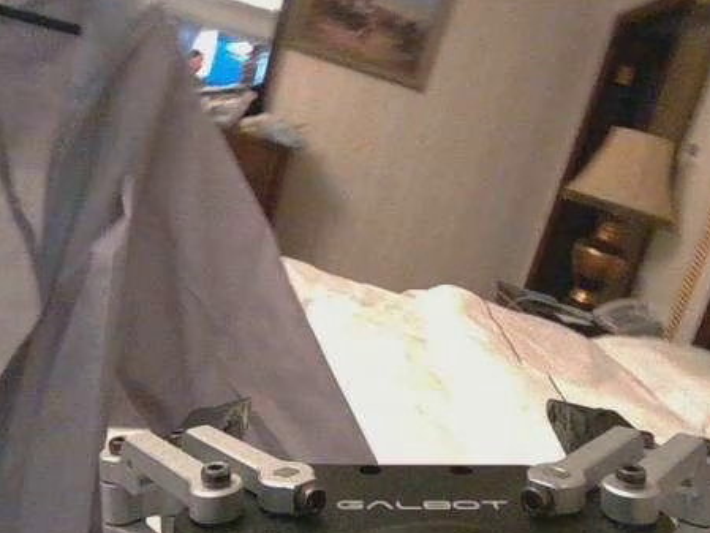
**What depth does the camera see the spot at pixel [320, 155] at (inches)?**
About 143.0 inches

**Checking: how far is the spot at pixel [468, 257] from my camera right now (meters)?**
About 3.798 meters

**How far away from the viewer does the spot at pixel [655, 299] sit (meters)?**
About 2.429 meters

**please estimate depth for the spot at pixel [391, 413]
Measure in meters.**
About 0.874 meters

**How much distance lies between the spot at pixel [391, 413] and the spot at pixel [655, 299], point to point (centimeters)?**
About 193.3 centimeters

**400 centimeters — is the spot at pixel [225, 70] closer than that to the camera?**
Yep

